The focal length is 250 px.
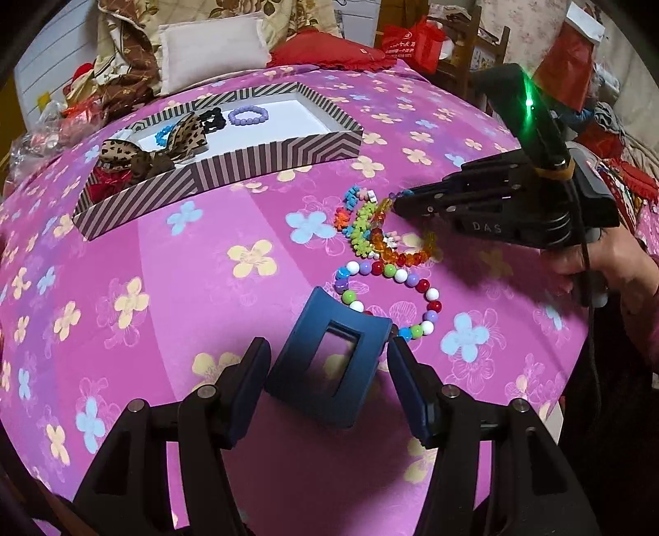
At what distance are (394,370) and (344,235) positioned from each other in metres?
0.125

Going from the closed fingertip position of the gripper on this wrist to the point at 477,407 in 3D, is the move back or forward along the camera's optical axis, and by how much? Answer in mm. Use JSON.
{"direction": "back", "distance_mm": 68}

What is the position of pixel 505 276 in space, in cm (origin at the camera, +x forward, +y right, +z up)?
(19.6, 16.5, 0.0)

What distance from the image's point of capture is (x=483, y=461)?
11.2 centimetres

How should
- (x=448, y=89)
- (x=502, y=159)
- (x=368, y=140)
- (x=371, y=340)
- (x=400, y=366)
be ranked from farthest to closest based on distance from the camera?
(x=448, y=89), (x=368, y=140), (x=502, y=159), (x=371, y=340), (x=400, y=366)

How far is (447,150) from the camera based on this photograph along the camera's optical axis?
31.7cm

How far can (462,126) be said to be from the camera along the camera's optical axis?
40.0 cm

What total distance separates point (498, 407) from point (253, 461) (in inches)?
4.97

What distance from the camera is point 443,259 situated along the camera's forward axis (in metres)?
0.198

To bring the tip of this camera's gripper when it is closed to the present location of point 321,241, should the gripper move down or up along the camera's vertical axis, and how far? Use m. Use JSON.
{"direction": "up", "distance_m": 0.062}

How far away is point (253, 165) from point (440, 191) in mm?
172

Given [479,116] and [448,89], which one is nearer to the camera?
[479,116]

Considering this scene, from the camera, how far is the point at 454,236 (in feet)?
0.705

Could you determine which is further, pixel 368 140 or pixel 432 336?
pixel 368 140

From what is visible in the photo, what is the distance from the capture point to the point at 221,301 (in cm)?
16.3

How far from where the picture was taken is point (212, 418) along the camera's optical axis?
0.211 feet

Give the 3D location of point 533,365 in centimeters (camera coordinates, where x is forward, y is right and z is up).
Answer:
(15.0, 17.0, -7.4)

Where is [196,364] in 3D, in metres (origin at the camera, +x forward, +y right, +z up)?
(0.138, -0.085, -0.055)

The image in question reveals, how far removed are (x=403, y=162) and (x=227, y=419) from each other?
0.995 ft

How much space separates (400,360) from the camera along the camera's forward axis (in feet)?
0.321

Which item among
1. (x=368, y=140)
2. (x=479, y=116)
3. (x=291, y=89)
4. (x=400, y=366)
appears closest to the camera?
(x=400, y=366)

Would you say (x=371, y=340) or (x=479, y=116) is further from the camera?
(x=479, y=116)

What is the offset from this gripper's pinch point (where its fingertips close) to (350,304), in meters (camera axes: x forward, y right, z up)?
(0.032, 0.014, 0.017)

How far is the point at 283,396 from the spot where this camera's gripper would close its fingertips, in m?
0.037

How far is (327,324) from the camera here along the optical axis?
0.446 ft

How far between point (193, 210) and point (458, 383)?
0.853 ft

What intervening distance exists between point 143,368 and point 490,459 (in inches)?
9.65
